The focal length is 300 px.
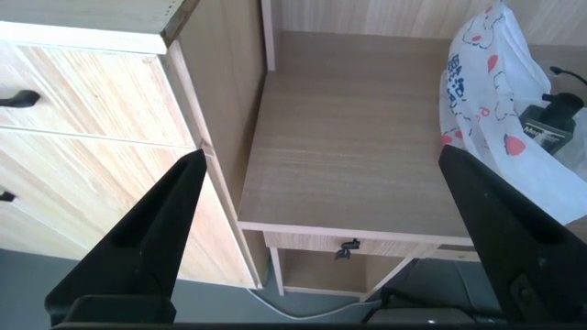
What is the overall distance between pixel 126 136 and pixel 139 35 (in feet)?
0.509

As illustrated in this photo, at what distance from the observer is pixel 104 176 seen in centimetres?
44.6

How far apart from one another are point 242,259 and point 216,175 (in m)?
0.343

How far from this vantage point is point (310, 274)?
95.5cm

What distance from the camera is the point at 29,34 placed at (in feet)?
0.819

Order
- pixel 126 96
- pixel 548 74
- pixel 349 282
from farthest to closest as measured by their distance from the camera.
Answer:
pixel 349 282 > pixel 548 74 > pixel 126 96

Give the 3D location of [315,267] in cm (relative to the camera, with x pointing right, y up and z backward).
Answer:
(8.3, -30.3, -96.8)

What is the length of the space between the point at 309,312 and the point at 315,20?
2.794 feet

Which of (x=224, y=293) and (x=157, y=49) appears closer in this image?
(x=157, y=49)

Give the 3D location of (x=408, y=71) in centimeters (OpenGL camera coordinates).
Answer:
(23.6, 19.9, -60.4)

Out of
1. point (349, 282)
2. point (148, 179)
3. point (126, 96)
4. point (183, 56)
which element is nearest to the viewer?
point (183, 56)

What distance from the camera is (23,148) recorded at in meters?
0.414

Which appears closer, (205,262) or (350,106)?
(350,106)

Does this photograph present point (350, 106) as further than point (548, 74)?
No

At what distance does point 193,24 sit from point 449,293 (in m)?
1.115

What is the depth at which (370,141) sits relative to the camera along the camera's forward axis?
503mm

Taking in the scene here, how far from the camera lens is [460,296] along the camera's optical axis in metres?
1.017

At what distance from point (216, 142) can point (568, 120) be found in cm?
45.2

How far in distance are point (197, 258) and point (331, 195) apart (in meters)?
0.452

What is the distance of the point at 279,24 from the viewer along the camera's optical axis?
610mm

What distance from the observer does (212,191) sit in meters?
0.439

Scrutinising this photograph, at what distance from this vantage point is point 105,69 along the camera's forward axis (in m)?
0.272

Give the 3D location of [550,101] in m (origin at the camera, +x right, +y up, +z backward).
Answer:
(0.332, 0.089, -0.384)
